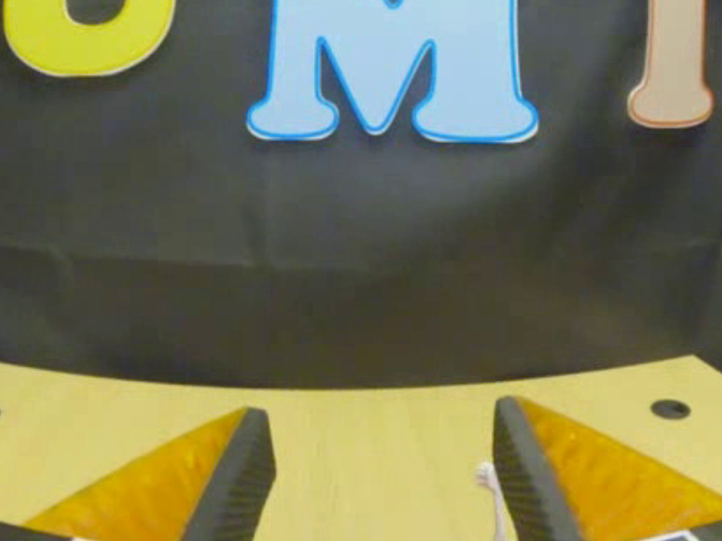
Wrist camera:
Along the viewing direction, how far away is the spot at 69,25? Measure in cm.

It's 55.5 cm away.

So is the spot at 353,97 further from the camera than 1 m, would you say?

No.

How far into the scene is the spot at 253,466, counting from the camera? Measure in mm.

Somewhere near 131 mm.

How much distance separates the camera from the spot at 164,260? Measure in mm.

Its depth is about 685 mm.

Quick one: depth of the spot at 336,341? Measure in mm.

733 mm from the camera.

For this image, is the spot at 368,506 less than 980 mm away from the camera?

Yes.

